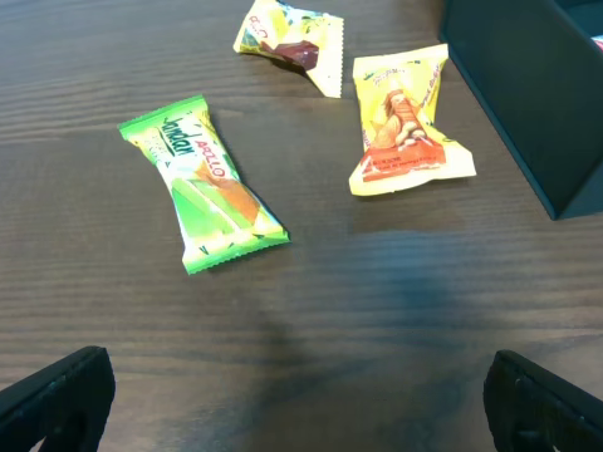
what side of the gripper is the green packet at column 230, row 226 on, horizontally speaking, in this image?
Left
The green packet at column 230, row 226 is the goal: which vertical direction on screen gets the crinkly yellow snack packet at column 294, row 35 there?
Down
